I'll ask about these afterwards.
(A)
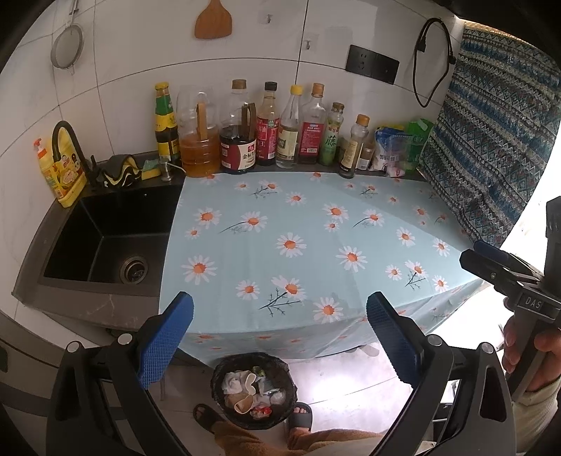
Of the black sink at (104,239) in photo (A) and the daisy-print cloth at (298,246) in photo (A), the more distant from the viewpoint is the black sink.
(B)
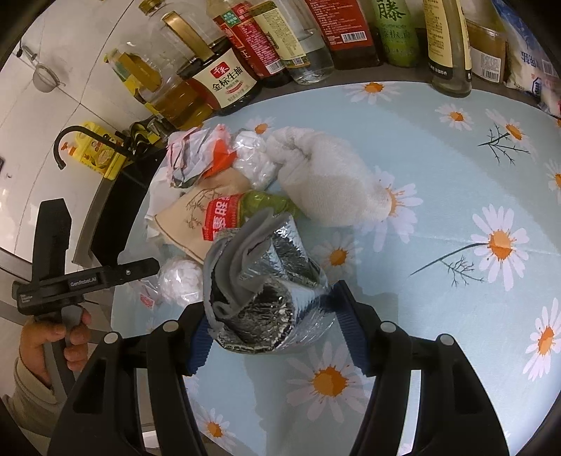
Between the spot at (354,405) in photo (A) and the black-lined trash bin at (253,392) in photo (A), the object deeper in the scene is the spot at (354,405) in photo (A).
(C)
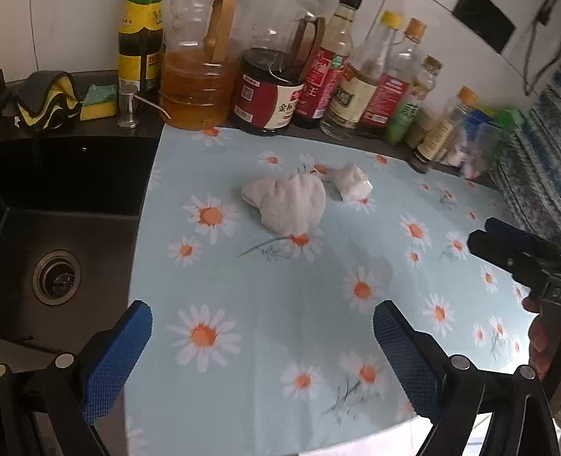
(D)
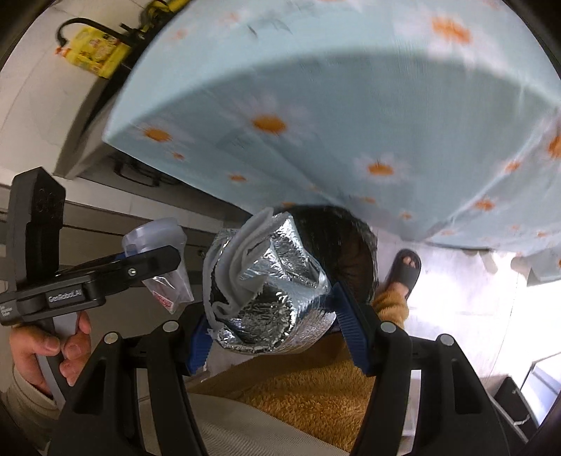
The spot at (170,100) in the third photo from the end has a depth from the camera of two hundred ninety-seven millimetres.
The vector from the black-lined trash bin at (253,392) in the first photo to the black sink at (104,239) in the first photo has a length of seven hundred thirty-three millimetres.
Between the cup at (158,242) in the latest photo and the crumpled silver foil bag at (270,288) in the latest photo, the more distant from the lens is the cup.
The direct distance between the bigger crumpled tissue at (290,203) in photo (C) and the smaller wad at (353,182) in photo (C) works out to one hundred twenty-two millimetres.
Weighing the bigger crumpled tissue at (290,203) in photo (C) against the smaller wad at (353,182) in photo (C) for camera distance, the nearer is the bigger crumpled tissue.
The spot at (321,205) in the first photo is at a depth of five hundred thirty-two millimetres.
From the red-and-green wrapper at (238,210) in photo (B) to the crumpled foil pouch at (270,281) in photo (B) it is eighty-six millimetres.
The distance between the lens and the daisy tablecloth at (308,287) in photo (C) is two hundred ninety-five millimetres.
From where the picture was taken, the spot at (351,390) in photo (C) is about two hundred forty-one millimetres away.
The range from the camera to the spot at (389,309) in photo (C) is one hundred millimetres.
